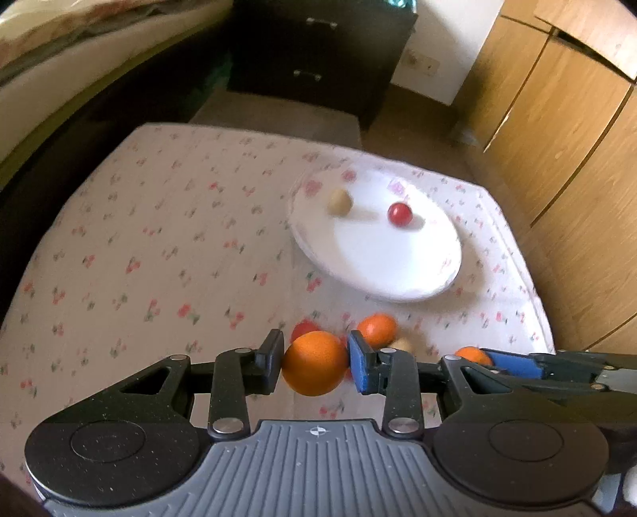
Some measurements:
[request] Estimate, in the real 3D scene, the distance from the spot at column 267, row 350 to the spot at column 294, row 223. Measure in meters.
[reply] about 0.16m
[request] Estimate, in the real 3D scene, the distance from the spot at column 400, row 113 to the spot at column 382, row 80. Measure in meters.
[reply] about 0.43m
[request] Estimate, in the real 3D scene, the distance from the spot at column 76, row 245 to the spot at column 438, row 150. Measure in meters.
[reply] about 1.29m
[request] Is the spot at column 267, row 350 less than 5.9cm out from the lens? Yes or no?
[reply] no
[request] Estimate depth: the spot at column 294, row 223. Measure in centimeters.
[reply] about 26cm
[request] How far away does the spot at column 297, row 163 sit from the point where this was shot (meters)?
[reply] about 0.37m
